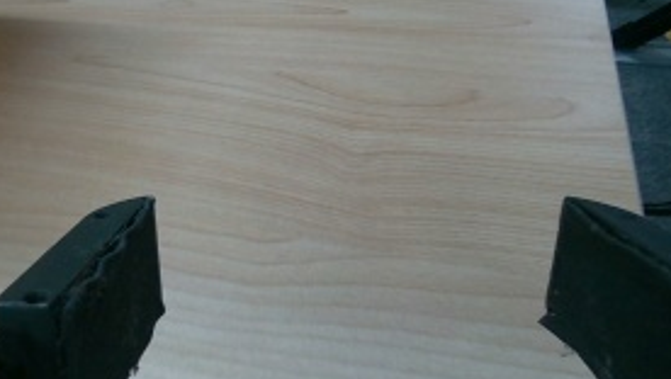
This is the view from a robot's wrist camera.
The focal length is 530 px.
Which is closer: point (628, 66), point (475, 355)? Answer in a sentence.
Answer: Point (475, 355) is closer.
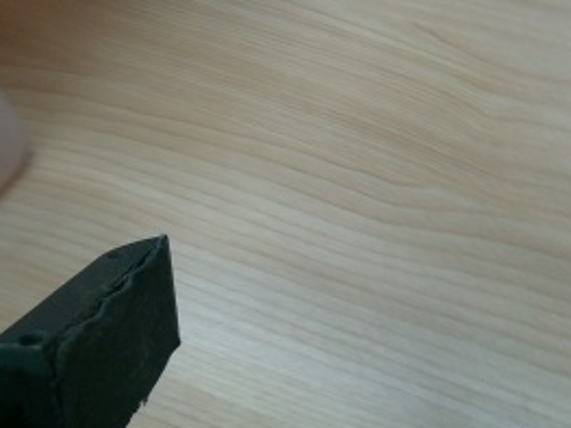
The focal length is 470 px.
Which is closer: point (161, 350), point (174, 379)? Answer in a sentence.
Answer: Point (161, 350) is closer.
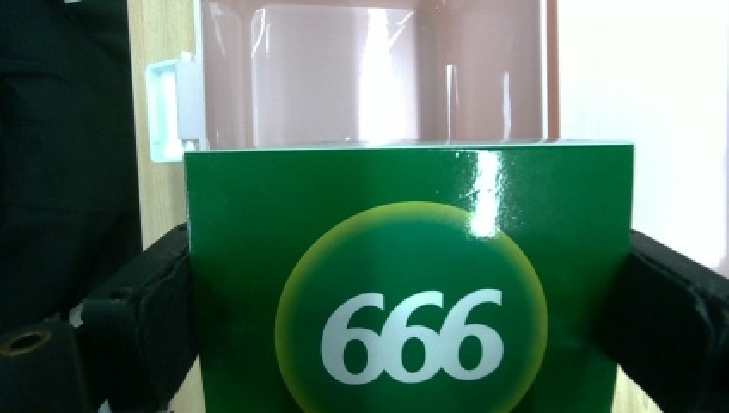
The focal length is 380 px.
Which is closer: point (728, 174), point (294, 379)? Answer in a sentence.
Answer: Point (294, 379) is closer.
